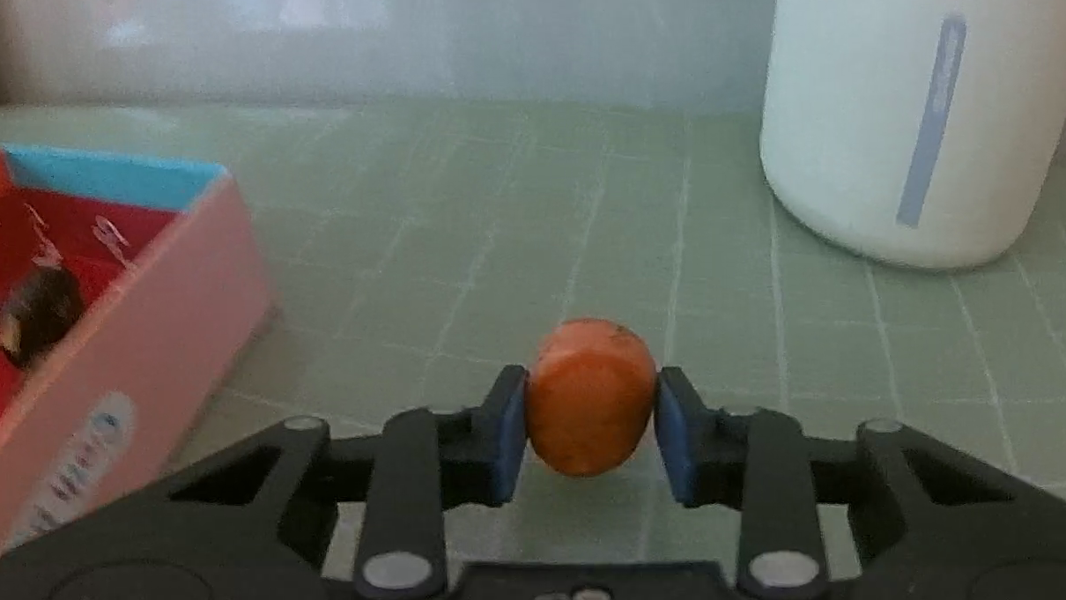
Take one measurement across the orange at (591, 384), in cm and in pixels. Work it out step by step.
Physical size ≈ 3.2 cm
Endpoints: (577, 477), (602, 320)
Size in the image = √((602 - 577)² + (477 - 320)²) = 159 px
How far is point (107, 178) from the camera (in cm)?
20.7
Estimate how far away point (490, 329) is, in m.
0.215
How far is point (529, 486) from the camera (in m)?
0.165
